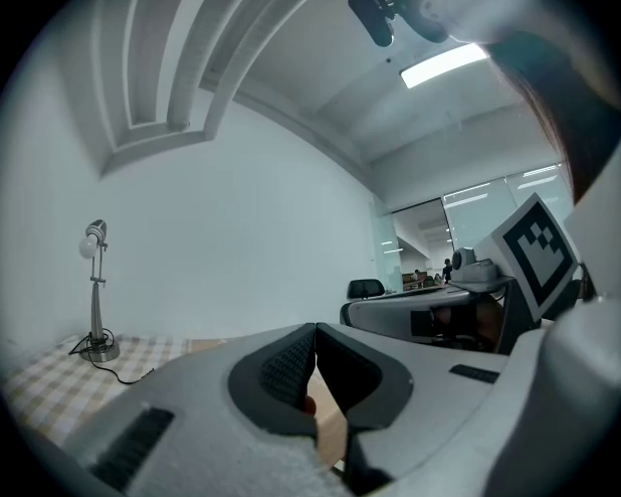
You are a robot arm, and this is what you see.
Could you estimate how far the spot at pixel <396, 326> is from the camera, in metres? 0.098 m
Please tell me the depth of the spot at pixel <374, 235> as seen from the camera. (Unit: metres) 1.991 m
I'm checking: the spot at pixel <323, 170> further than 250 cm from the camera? Nope
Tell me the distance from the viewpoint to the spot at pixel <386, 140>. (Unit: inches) 91.7 in
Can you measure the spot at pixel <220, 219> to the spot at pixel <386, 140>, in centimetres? 314.0 cm
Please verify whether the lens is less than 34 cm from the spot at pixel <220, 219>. Nope
